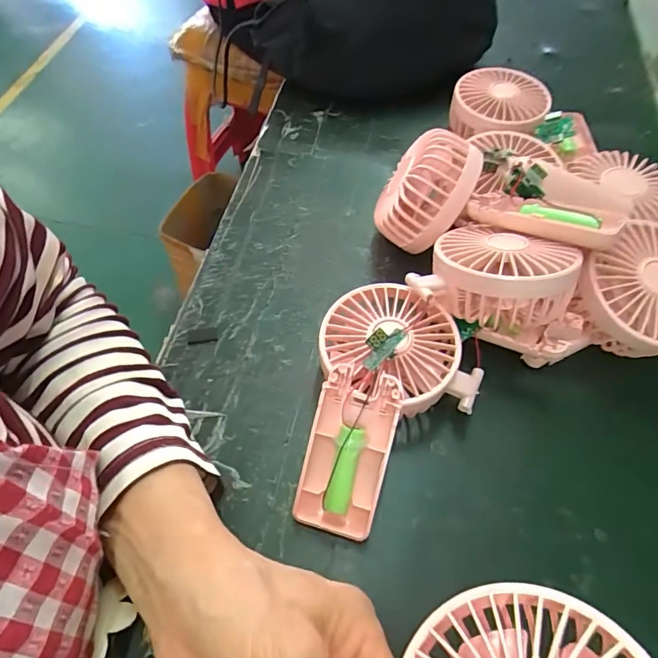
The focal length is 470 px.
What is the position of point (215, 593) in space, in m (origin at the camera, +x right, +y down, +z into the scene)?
(-0.043, 0.100, 0.178)

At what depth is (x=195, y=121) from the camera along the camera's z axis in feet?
3.52

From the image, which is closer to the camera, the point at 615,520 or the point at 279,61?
the point at 615,520

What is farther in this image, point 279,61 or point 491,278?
point 279,61

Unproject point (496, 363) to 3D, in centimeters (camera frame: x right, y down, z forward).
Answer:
(11.9, 2.4, 33.3)

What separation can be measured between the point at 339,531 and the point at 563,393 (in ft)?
0.62

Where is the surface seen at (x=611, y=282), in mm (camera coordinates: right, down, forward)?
(181, -29, 300)

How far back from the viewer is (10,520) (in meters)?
0.15

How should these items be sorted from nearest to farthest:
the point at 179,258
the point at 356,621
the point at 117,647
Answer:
the point at 356,621 → the point at 117,647 → the point at 179,258

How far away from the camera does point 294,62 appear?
1.626 ft

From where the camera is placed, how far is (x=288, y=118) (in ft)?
1.57

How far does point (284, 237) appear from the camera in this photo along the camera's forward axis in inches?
15.74

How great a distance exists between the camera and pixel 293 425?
31.1cm

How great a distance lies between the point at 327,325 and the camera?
30.4 cm

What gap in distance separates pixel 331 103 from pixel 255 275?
220mm

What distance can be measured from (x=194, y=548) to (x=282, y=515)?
9.7 cm

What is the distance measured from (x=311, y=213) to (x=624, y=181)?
25.0 centimetres

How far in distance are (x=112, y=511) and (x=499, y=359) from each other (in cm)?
25.7

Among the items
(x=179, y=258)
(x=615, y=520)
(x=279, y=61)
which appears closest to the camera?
(x=615, y=520)

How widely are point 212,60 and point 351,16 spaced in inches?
21.81

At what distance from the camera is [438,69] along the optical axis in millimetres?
485

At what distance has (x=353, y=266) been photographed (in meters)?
0.38
